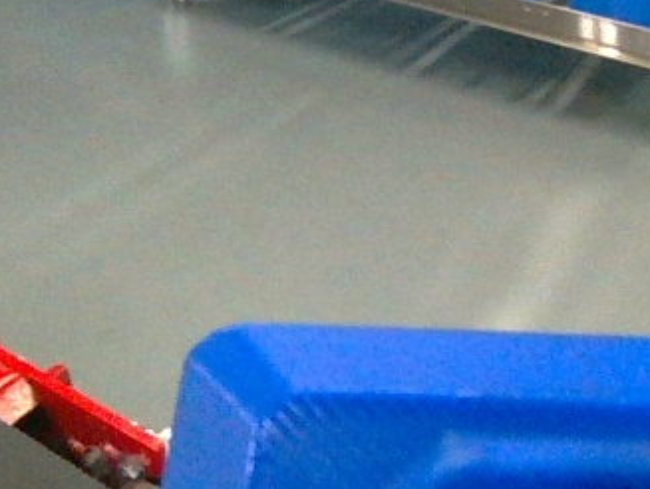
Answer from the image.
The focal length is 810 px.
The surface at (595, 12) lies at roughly 231.6 cm from the camera.
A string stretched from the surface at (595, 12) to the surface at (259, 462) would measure 247.5 cm.
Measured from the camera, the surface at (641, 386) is 8.0 cm away.
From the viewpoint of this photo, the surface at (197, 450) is 8.6 cm away.
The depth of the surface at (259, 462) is 7.8 cm.
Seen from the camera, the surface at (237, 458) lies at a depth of 8.0 cm.
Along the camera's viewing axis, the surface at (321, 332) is 9.3 cm out.
